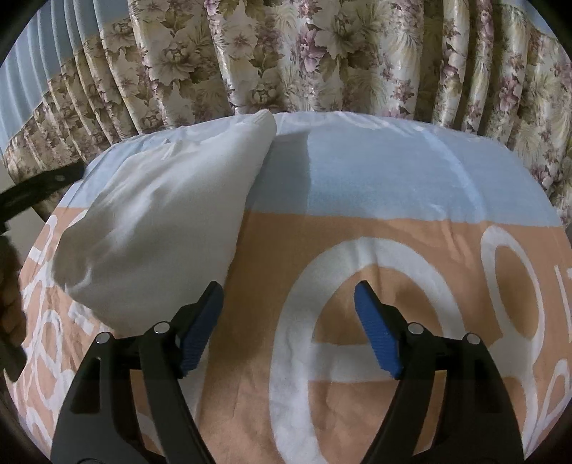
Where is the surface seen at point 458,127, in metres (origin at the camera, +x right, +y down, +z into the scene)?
(0.466, -0.274, 0.414)

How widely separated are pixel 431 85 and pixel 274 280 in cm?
61.0

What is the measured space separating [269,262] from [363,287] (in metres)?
0.094

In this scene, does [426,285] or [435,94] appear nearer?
[426,285]

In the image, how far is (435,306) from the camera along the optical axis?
0.442 ft

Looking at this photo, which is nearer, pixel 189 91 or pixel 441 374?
pixel 441 374

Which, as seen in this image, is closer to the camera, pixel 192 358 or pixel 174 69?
pixel 192 358

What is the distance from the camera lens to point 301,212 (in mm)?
212

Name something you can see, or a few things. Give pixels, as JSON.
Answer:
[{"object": "garment", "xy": [161, 221]}]

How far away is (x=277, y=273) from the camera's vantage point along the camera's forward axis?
0.571 feet

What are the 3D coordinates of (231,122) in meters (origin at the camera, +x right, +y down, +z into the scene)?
(-0.102, -0.195, 0.366)

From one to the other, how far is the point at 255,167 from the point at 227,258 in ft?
0.355

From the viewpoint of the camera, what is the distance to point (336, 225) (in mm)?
199

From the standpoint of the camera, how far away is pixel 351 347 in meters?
0.130

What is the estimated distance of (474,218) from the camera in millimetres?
178

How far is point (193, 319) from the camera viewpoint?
3.13 inches

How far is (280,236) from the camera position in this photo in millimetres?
197

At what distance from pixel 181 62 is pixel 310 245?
63.4 cm
